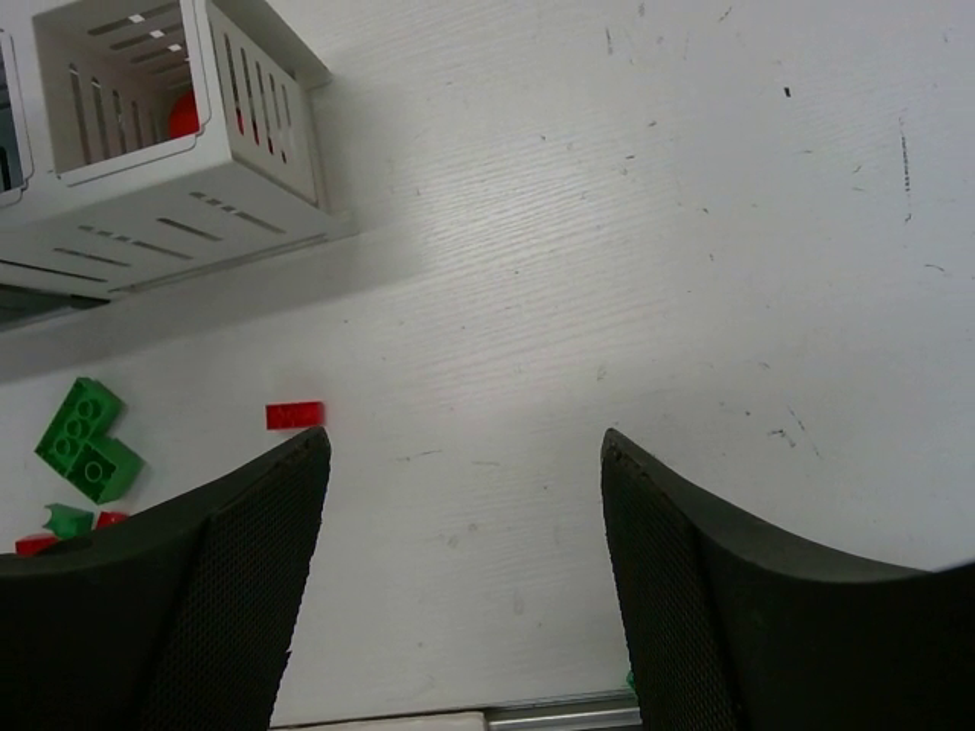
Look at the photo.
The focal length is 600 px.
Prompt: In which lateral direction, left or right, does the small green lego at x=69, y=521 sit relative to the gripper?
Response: Left.

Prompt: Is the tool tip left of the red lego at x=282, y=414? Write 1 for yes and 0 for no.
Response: 0

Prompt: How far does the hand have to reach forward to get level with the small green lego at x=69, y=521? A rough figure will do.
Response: Approx. 9 cm.

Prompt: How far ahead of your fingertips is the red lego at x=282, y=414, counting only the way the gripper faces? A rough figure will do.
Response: Approx. 13 cm.

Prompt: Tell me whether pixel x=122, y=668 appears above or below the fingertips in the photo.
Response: Below.

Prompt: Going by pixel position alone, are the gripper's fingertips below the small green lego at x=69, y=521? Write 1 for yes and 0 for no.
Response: 0.

